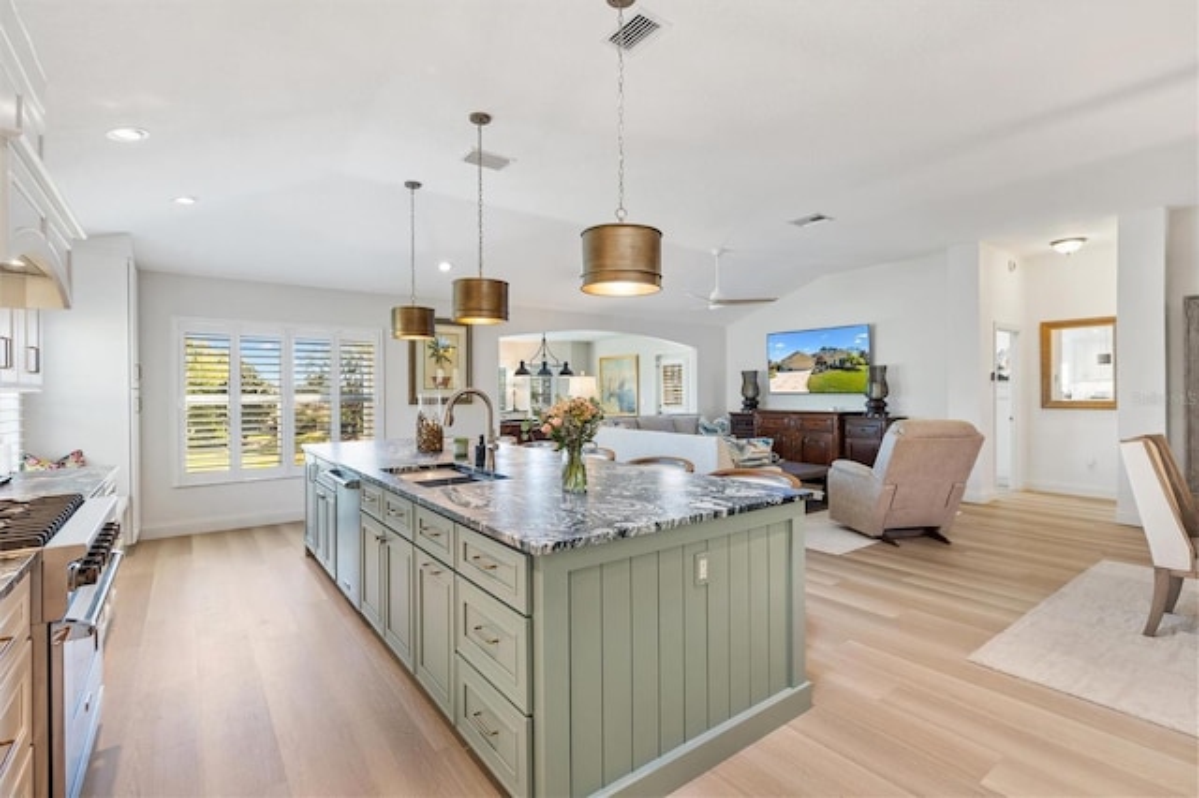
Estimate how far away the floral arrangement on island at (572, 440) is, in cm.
235.7
